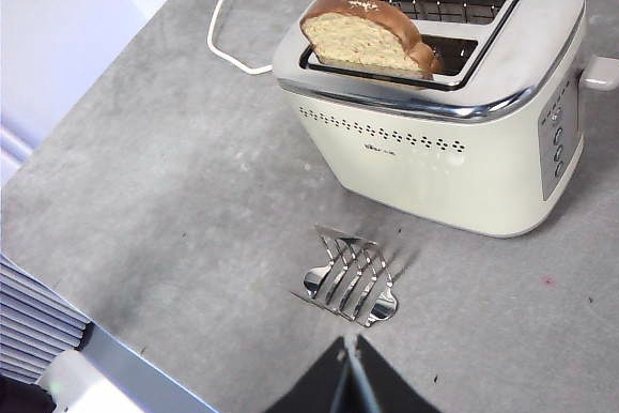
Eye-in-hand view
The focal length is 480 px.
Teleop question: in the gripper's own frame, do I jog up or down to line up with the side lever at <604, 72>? Up
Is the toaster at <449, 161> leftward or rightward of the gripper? Right
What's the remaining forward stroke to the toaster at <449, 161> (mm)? Roughly 277mm
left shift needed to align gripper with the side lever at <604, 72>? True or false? False
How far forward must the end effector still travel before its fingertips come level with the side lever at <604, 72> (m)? Roughly 0.277m
